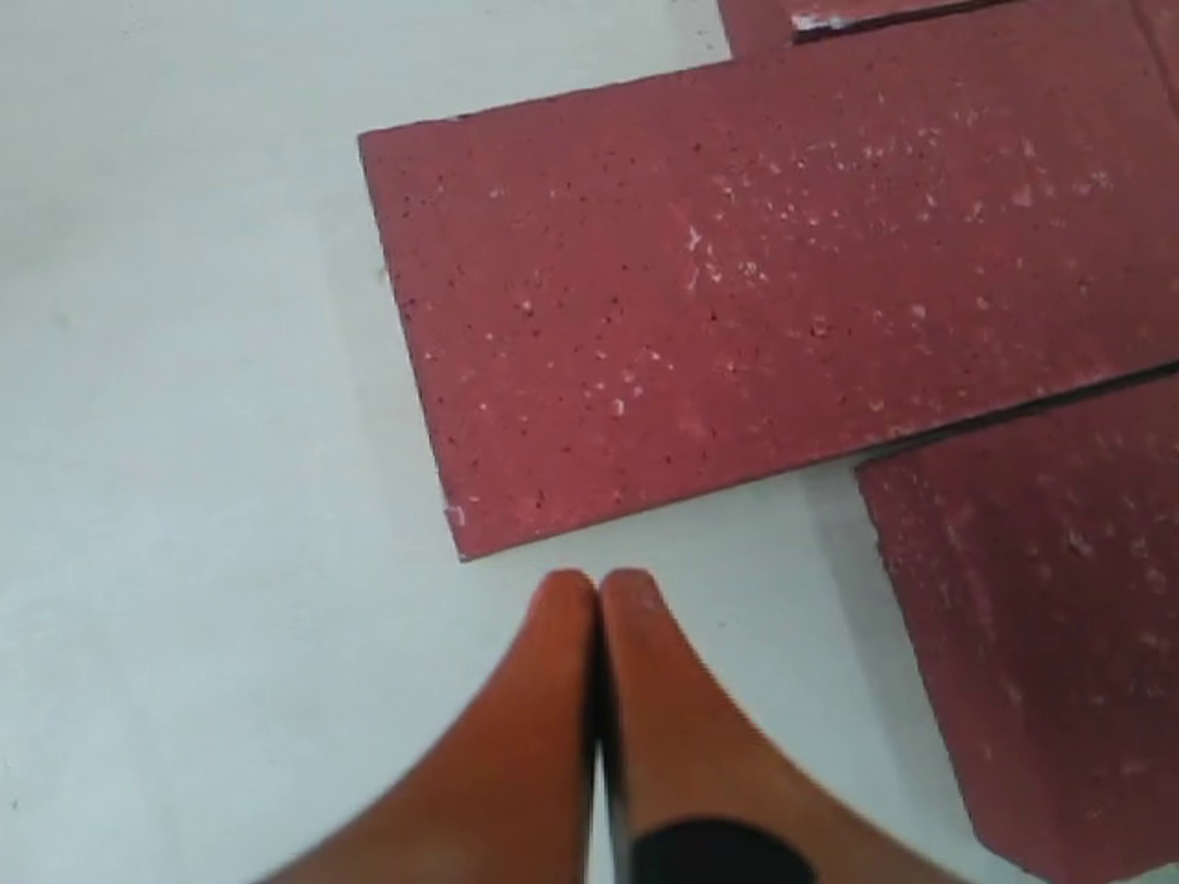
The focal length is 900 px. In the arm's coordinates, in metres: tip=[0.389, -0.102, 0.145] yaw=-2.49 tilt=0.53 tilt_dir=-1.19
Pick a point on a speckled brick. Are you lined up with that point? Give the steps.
Speckled brick: at (697, 280)
Going straight down, the gripper lands at: (507, 584)
Offset right in the picture ≈ 0.046 m
Offset up in the picture ≈ 0.085 m
Picture right, in the arm's axes = (cos(yaw), sin(yaw)) = (cos(-2.49), sin(-2.49)) = (-0.795, -0.606)
Picture up, in the arm's axes = (-sin(yaw), cos(yaw)) = (0.606, -0.795)
Move = offset right · picture right + offset up · picture up = 0.046 · (-0.795, -0.606) + 0.085 · (0.606, -0.795) = (0.015, -0.095) m
Target = tip + move = (0.389, -0.102) + (0.015, -0.095) = (0.404, -0.197) m
Length of the move = √(0.015² + (-0.095)²) = 0.096 m
Lined up (within 0.02 m)? 0.096 ≥ 0.02, so no
